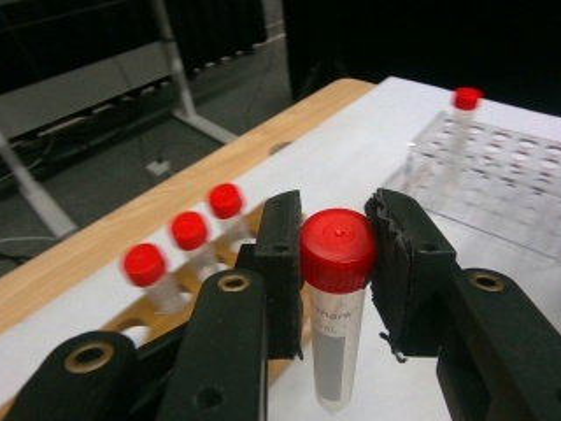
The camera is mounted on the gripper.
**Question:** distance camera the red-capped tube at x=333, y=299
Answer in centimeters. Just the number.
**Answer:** 9.2

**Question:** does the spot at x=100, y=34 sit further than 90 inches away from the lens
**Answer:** nope

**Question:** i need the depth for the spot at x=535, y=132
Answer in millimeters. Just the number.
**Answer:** 470

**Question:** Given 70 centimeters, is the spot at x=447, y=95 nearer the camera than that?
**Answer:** yep

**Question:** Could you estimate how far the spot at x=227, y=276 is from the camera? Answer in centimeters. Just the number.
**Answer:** 7.2

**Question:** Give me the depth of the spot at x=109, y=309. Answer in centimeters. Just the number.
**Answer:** 33.9

